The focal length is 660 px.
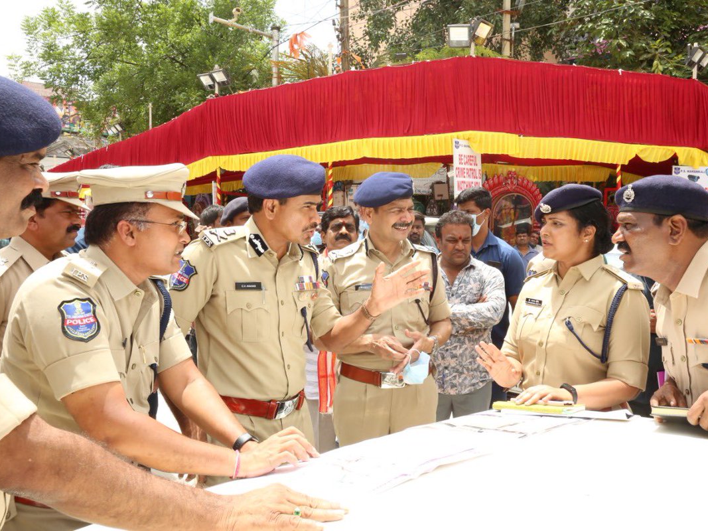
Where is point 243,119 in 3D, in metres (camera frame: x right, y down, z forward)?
(-1.97, -2.59, 11.80)

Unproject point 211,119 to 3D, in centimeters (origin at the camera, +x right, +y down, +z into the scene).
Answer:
(-266, -272, 1238)

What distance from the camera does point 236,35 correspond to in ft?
85.2

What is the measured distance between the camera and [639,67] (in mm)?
13678

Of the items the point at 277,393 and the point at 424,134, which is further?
the point at 424,134

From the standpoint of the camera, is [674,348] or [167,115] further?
[167,115]

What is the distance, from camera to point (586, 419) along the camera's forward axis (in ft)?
7.06

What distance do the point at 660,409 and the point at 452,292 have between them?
2085 millimetres

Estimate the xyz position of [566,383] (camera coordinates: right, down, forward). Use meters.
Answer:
(0.83, 0.46, 2.54)

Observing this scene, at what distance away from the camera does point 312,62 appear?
50.0 feet

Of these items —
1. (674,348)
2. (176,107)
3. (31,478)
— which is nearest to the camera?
(31,478)

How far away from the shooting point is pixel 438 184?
13639 mm

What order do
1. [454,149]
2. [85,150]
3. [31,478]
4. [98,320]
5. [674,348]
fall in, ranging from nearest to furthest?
[31,478], [98,320], [674,348], [454,149], [85,150]

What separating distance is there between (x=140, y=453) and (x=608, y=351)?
1.73m

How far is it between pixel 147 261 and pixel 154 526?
0.97m

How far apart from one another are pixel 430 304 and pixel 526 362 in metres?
0.89

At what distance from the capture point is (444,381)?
13.0ft

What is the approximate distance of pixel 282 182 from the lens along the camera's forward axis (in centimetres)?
265

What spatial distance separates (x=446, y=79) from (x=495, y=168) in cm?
355

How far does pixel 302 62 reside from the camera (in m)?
15.3

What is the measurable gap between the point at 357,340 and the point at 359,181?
35.9ft

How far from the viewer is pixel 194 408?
6.73ft

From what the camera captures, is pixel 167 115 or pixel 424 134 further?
pixel 167 115
